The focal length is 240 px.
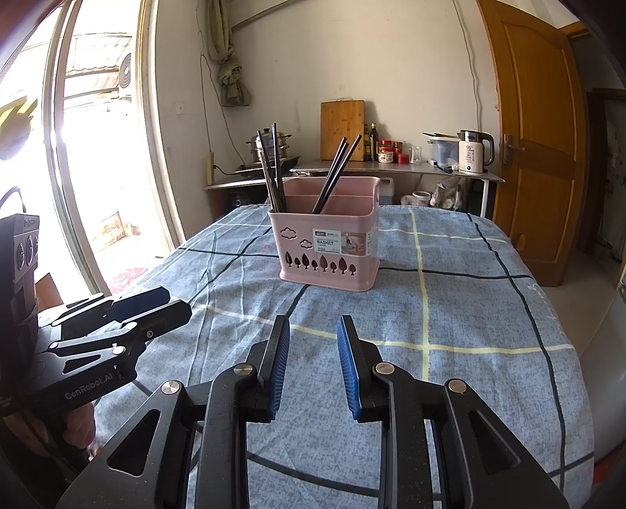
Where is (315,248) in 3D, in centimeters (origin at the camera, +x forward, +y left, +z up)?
(32.8, -0.6, 1.9)

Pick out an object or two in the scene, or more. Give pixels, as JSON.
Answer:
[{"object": "glass door", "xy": [78, 157]}]

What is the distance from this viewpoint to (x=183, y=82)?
1051 mm

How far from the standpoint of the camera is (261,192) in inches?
60.51

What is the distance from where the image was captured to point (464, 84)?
3.341ft

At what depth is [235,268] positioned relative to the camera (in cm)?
41.7

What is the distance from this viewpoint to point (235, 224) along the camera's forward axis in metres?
0.62

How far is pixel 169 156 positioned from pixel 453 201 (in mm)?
1806

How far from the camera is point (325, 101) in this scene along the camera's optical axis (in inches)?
55.64

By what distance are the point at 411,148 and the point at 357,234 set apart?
4.624ft

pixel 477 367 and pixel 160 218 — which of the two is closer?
pixel 477 367

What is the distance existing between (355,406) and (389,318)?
0.22 metres

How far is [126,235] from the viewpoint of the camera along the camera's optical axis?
3.11 m

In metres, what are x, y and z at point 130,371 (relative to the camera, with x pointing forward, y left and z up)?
(0.088, 0.093, -0.055)

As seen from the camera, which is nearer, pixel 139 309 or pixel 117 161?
pixel 139 309

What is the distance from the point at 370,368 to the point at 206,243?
529 mm

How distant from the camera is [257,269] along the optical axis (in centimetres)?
40.6

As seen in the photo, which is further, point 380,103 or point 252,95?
point 252,95
